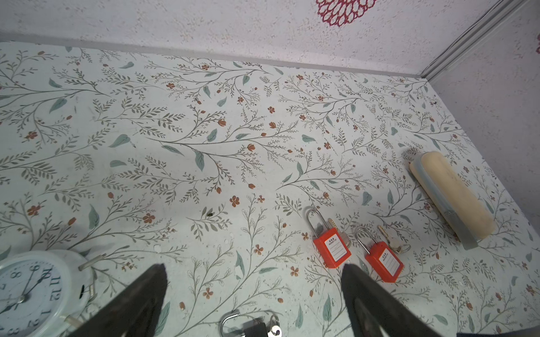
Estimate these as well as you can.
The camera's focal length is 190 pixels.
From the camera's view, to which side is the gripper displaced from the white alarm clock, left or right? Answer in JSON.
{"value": "right"}
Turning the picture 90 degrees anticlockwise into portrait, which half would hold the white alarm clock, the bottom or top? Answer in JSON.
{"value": "bottom"}
